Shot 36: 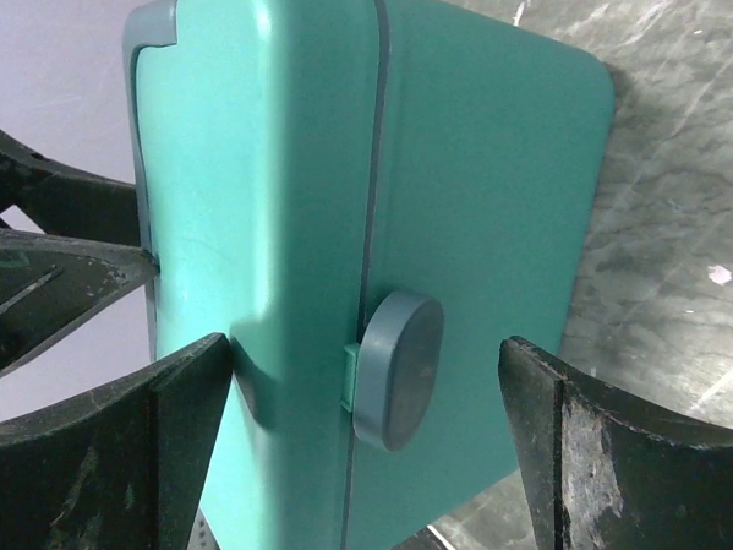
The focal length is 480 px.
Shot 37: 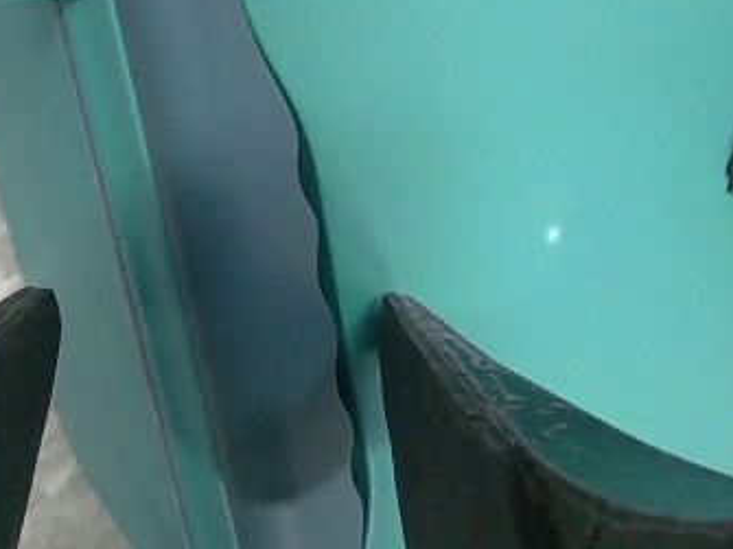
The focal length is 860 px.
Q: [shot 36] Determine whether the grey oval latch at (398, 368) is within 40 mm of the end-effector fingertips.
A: Yes
